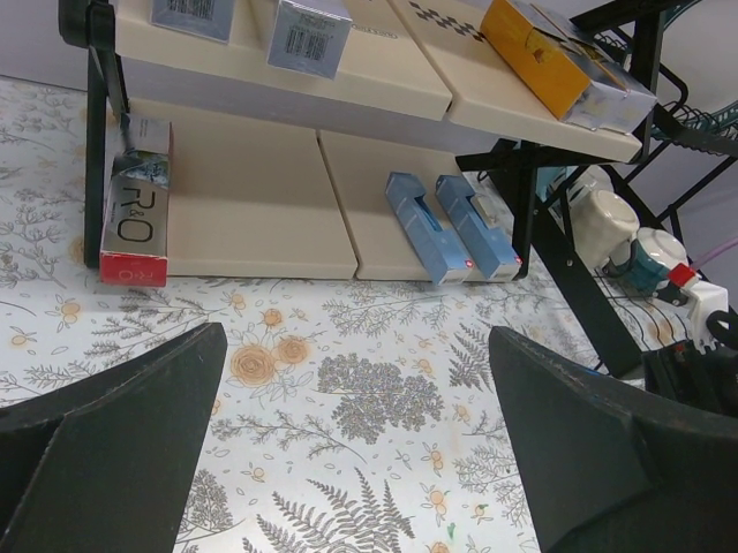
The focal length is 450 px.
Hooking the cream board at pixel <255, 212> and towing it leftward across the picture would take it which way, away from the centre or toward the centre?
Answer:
away from the centre
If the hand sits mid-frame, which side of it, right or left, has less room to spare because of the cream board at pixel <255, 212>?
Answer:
left
